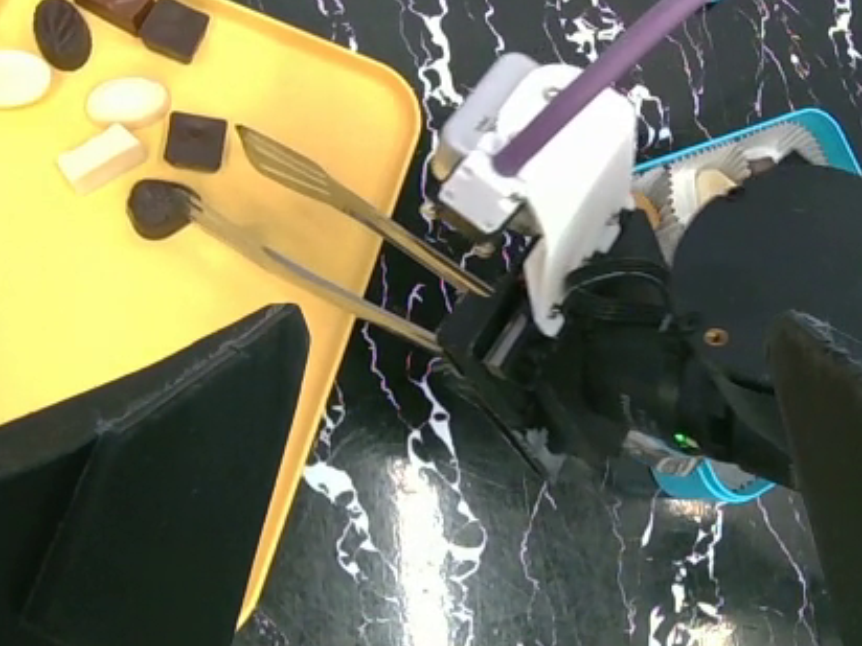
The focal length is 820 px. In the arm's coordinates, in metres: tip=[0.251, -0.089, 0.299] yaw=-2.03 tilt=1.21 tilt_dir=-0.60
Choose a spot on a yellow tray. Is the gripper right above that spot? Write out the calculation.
Yellow tray: at (21, 295)
Spot straight below the gripper: (338, 428)
Error right in the picture: about -0.149 m
Error up in the picture: about 0.053 m
Picture right, in the arm's axes = (cos(yaw), sin(yaw)) = (cos(-2.03), sin(-2.03)) = (-0.443, -0.896)
Picture up, in the arm's axes = (-sin(yaw), cos(yaw)) = (0.896, -0.443)
Move = error right * picture right + error up * picture up = -0.149 * (-0.443, -0.896) + 0.053 * (0.896, -0.443) = (0.113, 0.110) m
New position = tip + move = (0.251, -0.089) + (0.113, 0.110) = (0.364, 0.021) m
Distance to move = sqrt(0.113^2 + 0.110^2) = 0.158 m
Lined up (within 0.02 m)? 0.158 >= 0.02, so no
